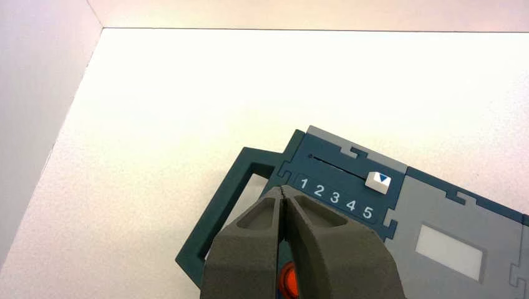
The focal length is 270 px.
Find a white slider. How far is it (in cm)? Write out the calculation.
Position in the image: (378, 182)
Edges: (367, 177), (388, 186)
Apparent size = √((388 - 367)² + (186 - 177)²) = 23 px
True size ≈ 1.8 cm
Depth = focal length · true size / apparent size = 270 · 1.8 / 23 = 21.1 cm
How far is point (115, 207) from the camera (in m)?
0.332
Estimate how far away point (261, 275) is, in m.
0.069
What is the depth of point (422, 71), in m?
0.416
